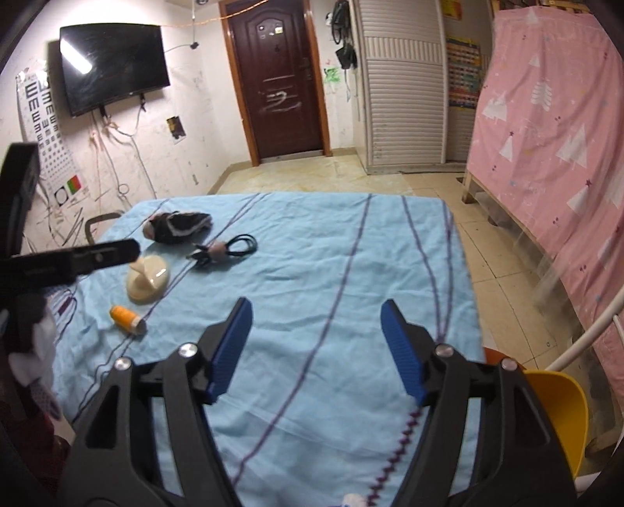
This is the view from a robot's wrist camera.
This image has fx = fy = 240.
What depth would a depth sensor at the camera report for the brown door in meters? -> 2.05
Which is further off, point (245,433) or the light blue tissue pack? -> no light blue tissue pack in view
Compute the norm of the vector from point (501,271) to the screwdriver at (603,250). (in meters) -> no screwdriver in this image
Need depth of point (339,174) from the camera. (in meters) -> 2.12
